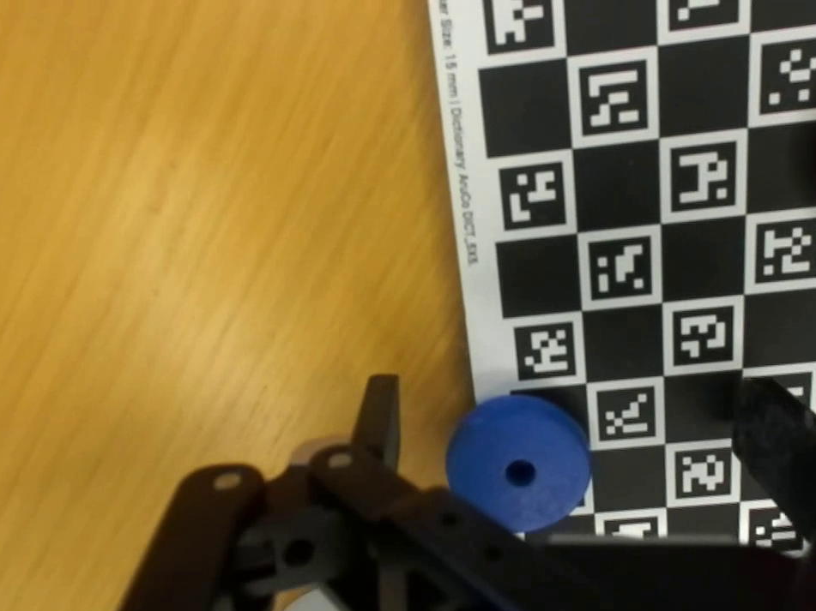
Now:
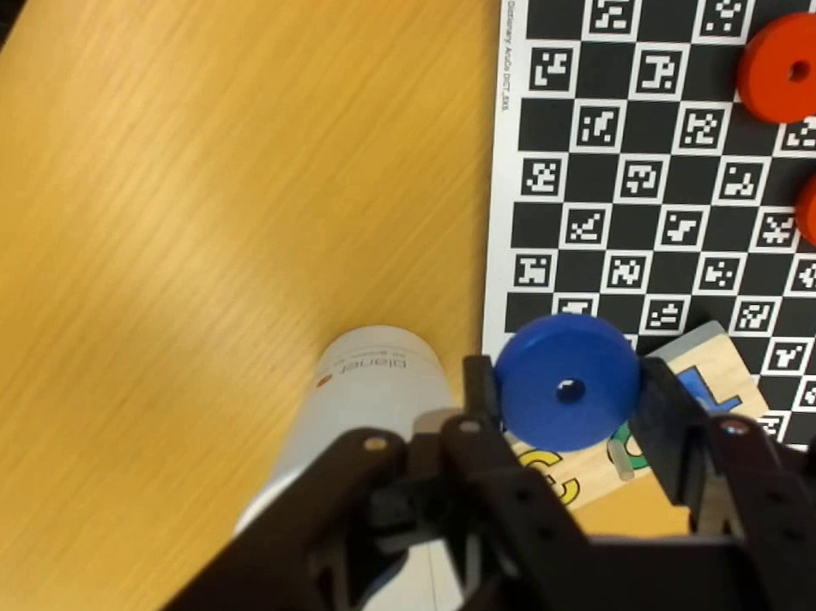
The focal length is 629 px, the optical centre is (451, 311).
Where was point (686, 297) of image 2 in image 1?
hidden
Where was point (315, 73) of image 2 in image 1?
[191, 248]
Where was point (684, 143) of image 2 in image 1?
[763, 275]
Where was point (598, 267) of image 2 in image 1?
[657, 471]
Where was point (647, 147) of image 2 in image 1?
[704, 289]
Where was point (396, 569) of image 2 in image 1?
on the gripper
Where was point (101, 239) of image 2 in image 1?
out of view
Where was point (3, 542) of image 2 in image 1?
out of view
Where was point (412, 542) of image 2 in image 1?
on the gripper
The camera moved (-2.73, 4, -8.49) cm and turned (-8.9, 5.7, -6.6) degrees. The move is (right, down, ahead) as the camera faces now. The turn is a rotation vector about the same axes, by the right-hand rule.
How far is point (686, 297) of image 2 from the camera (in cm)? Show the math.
Match in image 1: hidden, so can't triangulate
Depth ~ 27.3 cm
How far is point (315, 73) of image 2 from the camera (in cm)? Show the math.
Match in image 1: (191, 248)
Lens distortion: small
Corrected for the turn = (191, 248) rotated by (8.9, -5.7, 6.6) degrees = (120, 105)
Shift in x = 120 - 315 = -195 px
Pixels from centre = 120 - 451 = -331 px
Depth = (focal length * move right - pixels from centre * move ahead) / shift = (629 * (-2.73) - (-331) * (-8.49)) / (-195) = (-1717.17 - 2810.19) / (-195) = -4527.36 / (-195) = 23.2 cm
